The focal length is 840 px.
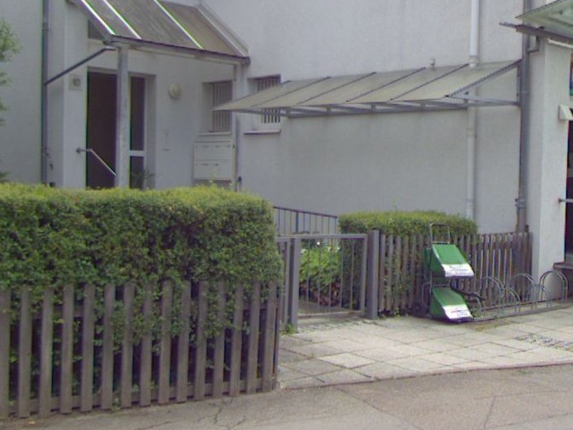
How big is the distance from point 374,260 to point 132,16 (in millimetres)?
7443

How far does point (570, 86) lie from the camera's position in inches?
474

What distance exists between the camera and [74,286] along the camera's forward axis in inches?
221

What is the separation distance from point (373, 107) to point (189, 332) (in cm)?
773

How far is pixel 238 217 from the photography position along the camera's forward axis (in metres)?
6.01

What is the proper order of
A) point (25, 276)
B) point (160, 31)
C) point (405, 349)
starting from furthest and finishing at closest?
point (160, 31)
point (405, 349)
point (25, 276)

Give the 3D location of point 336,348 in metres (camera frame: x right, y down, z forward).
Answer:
(0.44, 1.11, 7.25)

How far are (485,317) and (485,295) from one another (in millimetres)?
1200

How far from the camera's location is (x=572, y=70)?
11902 millimetres

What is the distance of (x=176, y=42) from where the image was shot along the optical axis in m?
14.4

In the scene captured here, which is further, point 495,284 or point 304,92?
point 304,92

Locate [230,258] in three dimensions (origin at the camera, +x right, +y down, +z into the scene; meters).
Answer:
(-0.38, 0.29, 5.96)

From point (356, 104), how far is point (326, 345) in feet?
20.2

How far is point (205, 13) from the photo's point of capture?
1611 centimetres

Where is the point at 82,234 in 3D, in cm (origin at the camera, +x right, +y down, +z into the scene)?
(-131, 12, 560)

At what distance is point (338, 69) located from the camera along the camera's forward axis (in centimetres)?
1356

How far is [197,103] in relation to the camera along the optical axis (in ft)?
54.1

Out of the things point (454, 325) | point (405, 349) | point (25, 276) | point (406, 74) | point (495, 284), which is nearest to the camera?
point (25, 276)

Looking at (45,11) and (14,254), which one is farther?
(45,11)

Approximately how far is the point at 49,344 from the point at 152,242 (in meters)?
0.98

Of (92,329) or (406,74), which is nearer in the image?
(92,329)

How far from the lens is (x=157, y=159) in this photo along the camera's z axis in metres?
16.1

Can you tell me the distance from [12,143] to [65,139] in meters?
1.78
